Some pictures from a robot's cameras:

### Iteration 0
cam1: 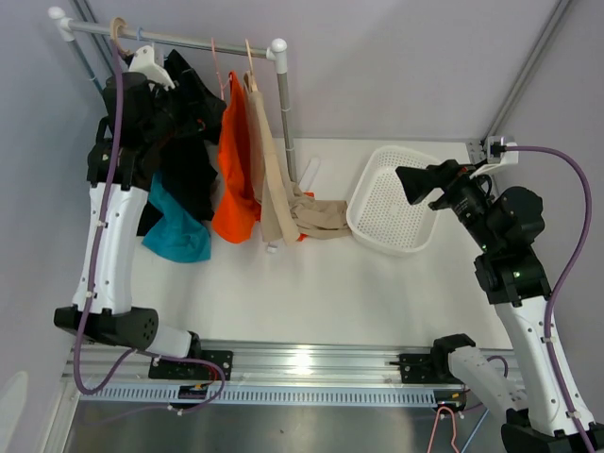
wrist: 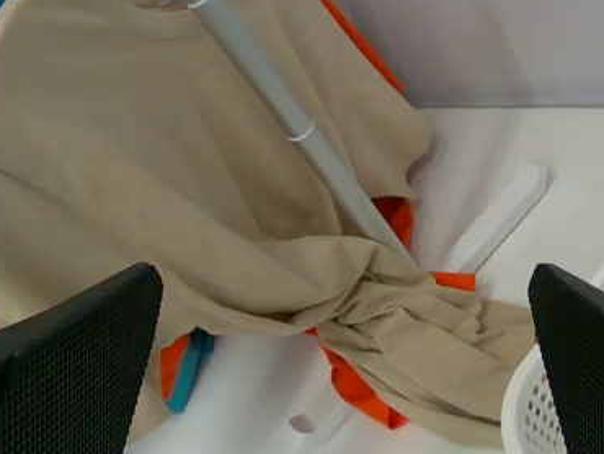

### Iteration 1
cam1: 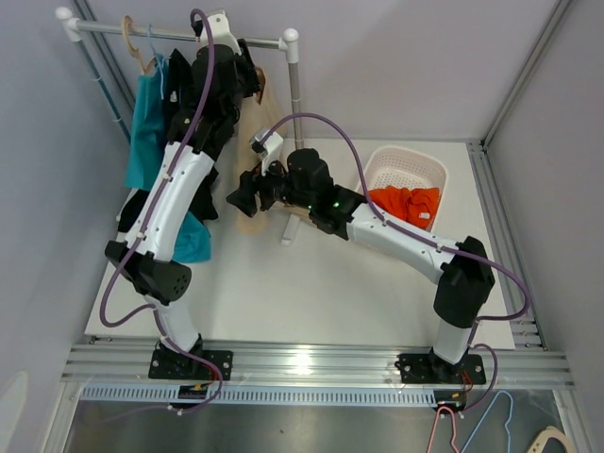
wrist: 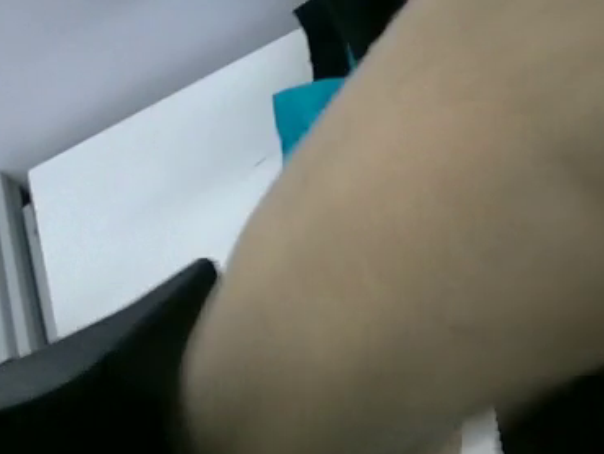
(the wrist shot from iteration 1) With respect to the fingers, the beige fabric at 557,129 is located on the right.
